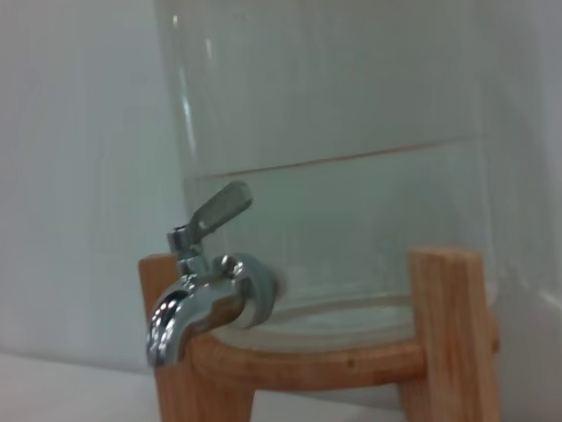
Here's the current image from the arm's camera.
I'd like the distance from the camera to the point at column 473, row 66. (Unit: mm) Digits only.

422

Compare the point at column 108, row 60 with the point at column 345, row 159: which one is closer to the camera?

point at column 345, row 159

From this vantage point, how far off is the point at column 162, row 328? (Unit: mm) Digits only.

276

Given the point at column 34, row 103 and the point at column 284, row 364, return the one closer to the camera.

point at column 284, row 364

Does the point at column 504, row 317 fall at a range of less than 260 millimeters from the camera? Write 1 for yes and 0 for no.

0

